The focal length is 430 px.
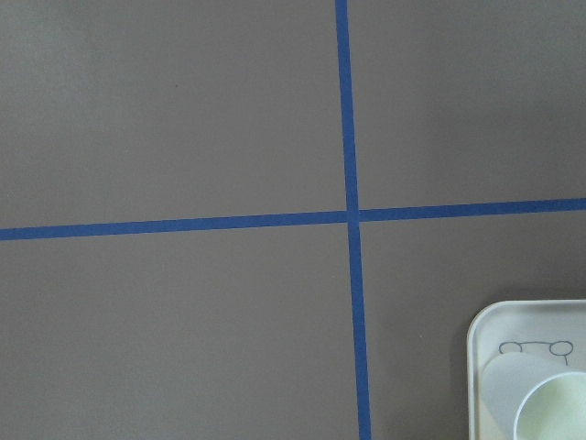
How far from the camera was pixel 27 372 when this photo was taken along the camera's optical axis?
363 mm

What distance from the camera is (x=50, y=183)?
36.5 centimetres

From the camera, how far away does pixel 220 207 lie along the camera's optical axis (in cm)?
36.0

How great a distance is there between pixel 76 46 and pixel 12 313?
236 millimetres

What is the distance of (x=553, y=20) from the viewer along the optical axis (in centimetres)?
35.4

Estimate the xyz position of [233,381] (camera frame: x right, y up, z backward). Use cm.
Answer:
(-5.0, -13.3, -35.6)

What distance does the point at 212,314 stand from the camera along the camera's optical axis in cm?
35.8

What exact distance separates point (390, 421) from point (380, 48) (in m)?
0.311

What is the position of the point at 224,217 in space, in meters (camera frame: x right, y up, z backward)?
(-0.058, 0.004, -0.359)

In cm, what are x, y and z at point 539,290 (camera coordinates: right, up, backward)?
(20.3, -5.6, -35.0)

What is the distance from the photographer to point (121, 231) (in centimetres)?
36.2

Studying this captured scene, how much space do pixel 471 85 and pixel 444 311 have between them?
0.189 metres

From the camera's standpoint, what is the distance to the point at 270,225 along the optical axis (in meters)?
0.358

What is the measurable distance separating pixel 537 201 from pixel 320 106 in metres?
0.195

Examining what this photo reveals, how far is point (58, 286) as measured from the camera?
0.363 metres

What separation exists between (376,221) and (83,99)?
0.888ft

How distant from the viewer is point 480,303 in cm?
35.1

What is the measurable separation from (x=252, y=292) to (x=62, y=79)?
0.246 m
